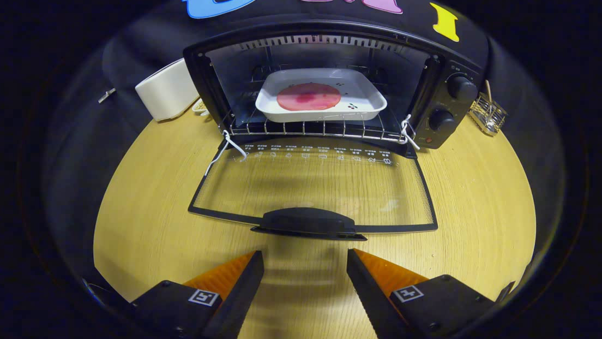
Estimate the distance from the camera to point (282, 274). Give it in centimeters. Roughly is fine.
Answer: 16cm.
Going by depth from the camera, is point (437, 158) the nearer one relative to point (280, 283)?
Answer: No.
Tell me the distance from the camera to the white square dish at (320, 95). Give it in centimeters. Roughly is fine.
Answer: 21cm.
